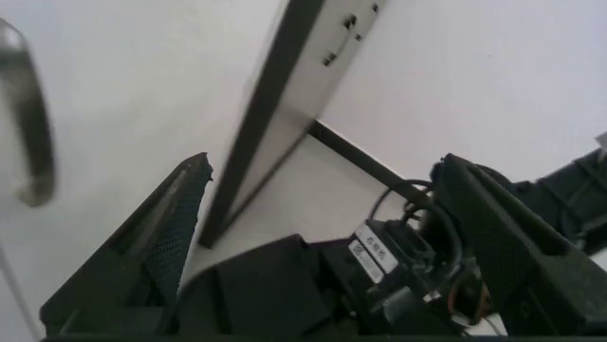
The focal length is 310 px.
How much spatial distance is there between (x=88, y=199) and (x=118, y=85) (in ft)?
0.28

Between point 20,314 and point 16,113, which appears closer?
point 16,113

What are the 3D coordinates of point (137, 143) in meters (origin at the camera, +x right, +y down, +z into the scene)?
(-0.132, -0.025, 0.246)

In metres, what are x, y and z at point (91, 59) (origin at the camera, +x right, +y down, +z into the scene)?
(-0.120, -0.065, 0.173)

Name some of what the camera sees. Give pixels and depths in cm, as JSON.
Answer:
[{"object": "handle", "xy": [27, 123], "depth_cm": 15.3}]

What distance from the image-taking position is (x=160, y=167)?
29.5cm

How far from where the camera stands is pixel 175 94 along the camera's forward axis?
0.27 m

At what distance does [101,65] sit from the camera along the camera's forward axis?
0.593 feet

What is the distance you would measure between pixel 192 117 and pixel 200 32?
8.3 centimetres

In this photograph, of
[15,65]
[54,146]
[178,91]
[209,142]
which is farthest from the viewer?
[209,142]

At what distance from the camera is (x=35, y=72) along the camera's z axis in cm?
14.6

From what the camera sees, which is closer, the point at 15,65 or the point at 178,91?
the point at 15,65

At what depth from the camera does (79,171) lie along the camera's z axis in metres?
0.20

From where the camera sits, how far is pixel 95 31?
168mm

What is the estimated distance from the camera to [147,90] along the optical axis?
231 millimetres

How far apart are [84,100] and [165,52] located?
0.250 feet

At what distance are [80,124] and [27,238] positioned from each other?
7.4cm

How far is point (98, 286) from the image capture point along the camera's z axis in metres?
0.07
